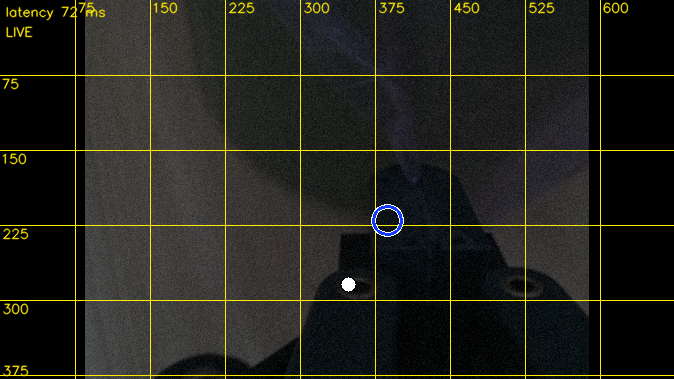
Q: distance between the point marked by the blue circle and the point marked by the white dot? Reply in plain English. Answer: roughly 1.8 cm
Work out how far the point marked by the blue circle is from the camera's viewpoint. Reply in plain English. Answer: It's about 8.7 cm away.
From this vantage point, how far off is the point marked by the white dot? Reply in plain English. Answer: Maybe 7.2 cm.
